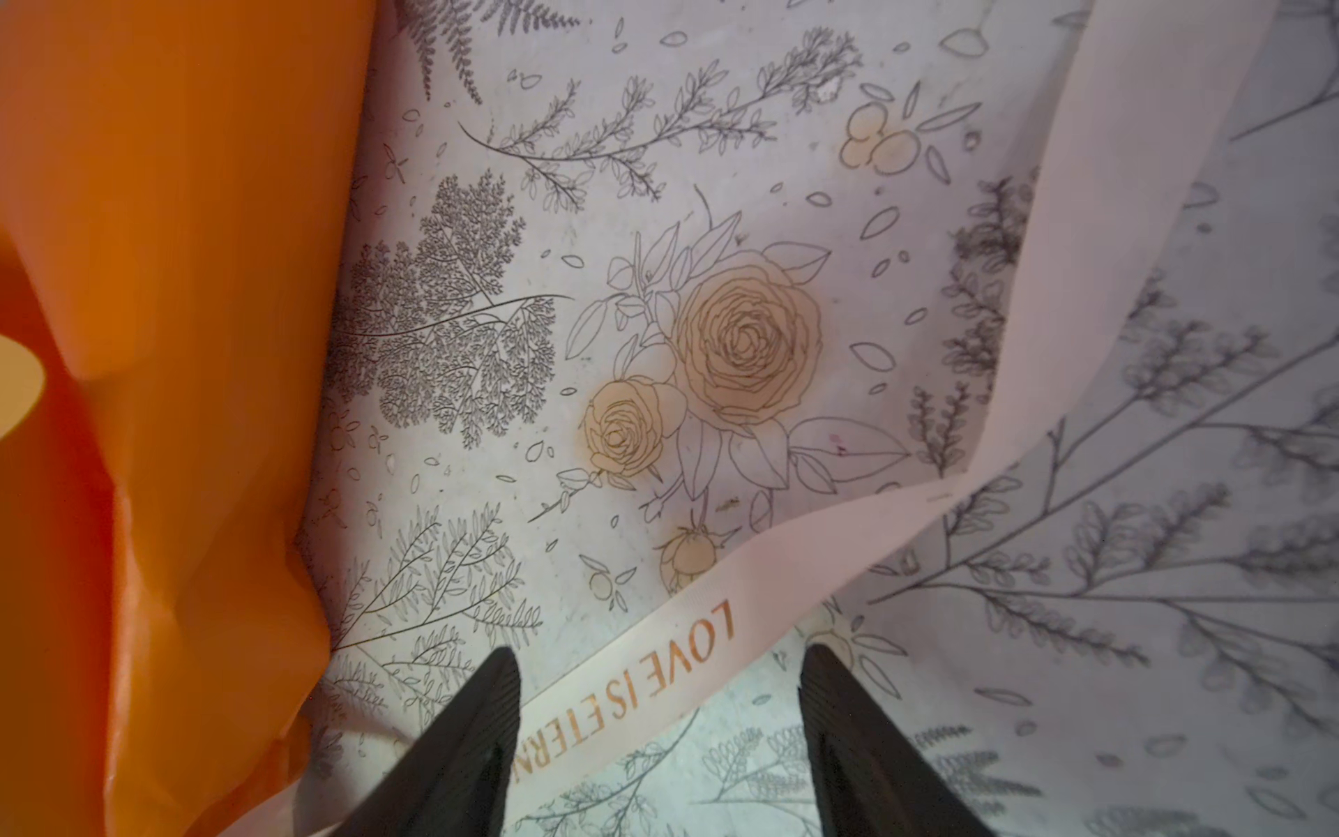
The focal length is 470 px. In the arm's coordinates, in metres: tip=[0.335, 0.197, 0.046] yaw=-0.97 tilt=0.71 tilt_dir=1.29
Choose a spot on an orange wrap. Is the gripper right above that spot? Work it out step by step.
Orange wrap: pixel (178, 114)
Spot straight below the gripper: (713, 622)
Error right in the picture ~ -0.115 m
Error up in the picture ~ 0.121 m
Picture right, in the arm's axes = (cos(yaw), sin(yaw)) = (cos(-0.97), sin(-0.97)) = (0.565, -0.825)
Picture up, in the arm's axes = (-sin(yaw), cos(yaw)) = (0.825, 0.565)
Move = error right * picture right + error up * picture up = -0.115 * (0.565, -0.825) + 0.121 * (0.825, 0.565) = (0.035, 0.163) m
New position = tip + move = (0.335, 0.197) + (0.035, 0.163) = (0.370, 0.360) m
Distance to move = sqrt(0.035**2 + 0.163**2) = 0.167 m
Lined up (within 0.02 m)? 0.167 >= 0.02, so no
